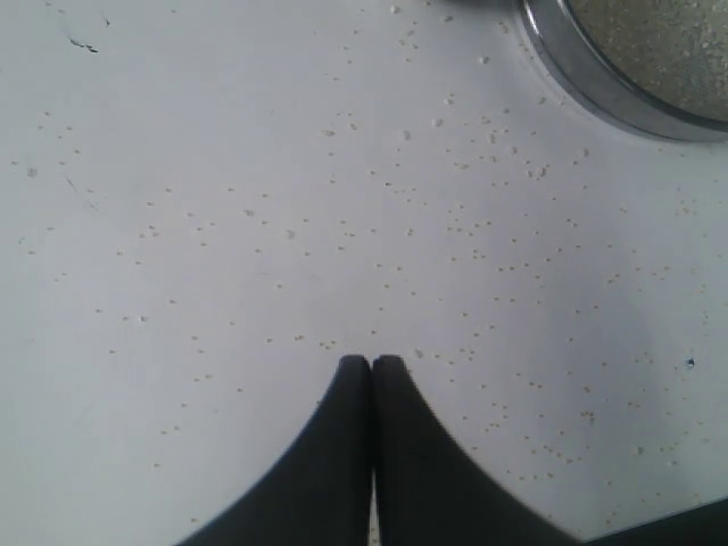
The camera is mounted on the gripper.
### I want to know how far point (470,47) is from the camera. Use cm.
31.2 centimetres

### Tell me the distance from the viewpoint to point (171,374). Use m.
0.276 metres

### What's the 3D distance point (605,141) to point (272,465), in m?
0.250 metres

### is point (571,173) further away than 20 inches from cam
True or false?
false

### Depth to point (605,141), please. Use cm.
31.8 centimetres

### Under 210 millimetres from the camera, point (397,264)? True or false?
false

